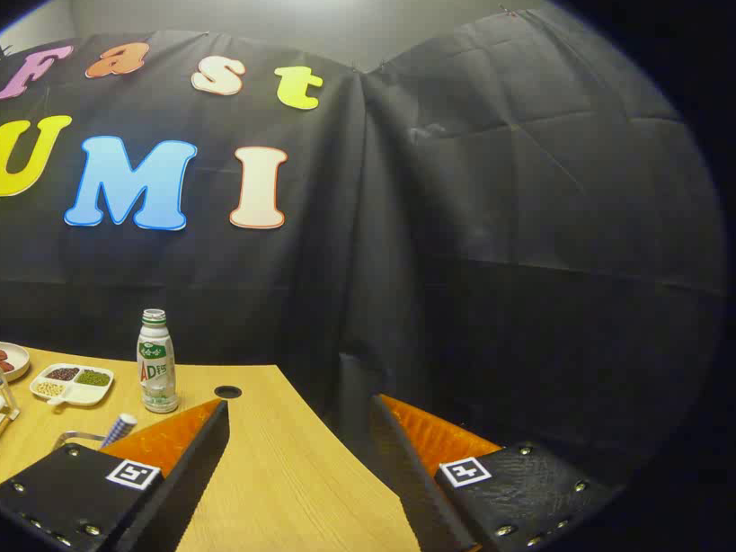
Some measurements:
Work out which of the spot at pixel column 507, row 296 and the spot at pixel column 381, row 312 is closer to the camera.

spot at pixel column 507, row 296

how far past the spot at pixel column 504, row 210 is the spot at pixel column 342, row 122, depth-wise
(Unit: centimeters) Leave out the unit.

29.4

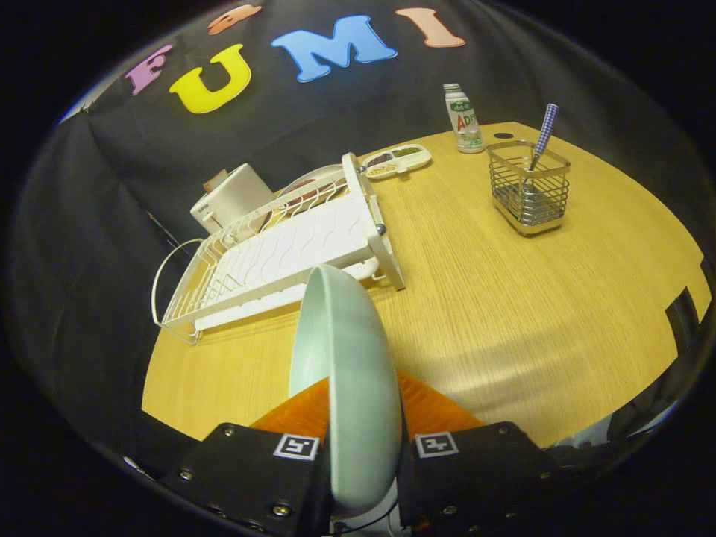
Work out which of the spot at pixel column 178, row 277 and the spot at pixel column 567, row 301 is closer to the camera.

spot at pixel column 567, row 301

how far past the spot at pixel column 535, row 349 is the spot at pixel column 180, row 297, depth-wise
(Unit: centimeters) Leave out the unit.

21.8

